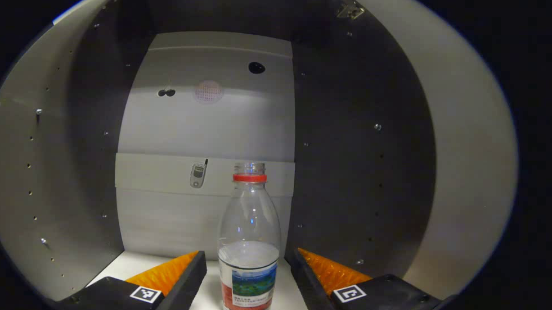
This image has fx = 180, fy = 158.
Input: What's the camera depth reading for the spot at (275, 113)?
Output: 35.7 centimeters
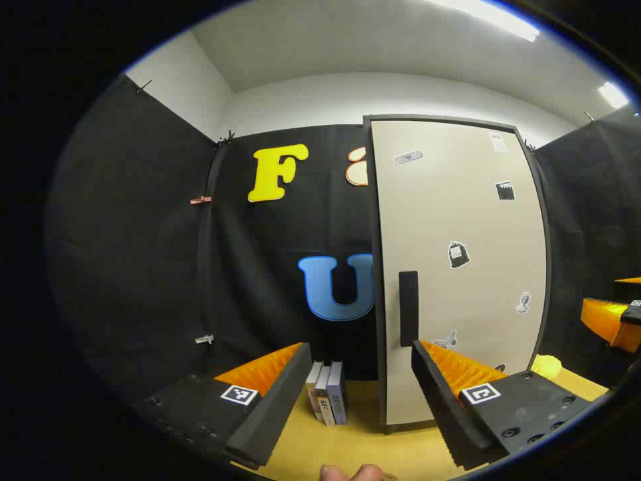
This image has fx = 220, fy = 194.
Input: What's the camera depth reading for the spot at (523, 174)?
Output: 27.7 centimeters
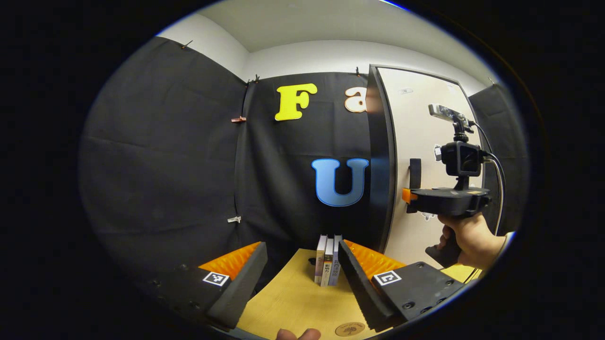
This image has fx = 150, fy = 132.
Input: What's the camera depth reading for the spot at (324, 89)?
Output: 83.6 centimeters
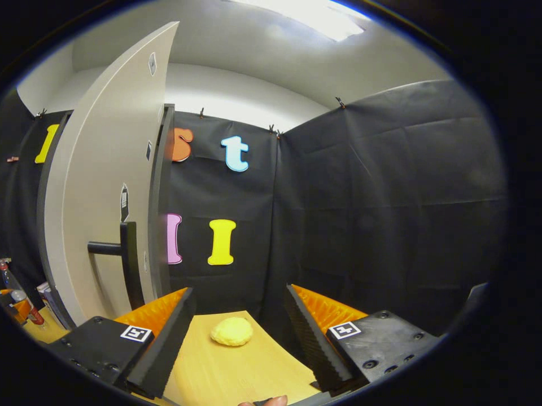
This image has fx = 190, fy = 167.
Input: What's the camera depth reading for the spot at (252, 186)?
Output: 104.0 centimeters
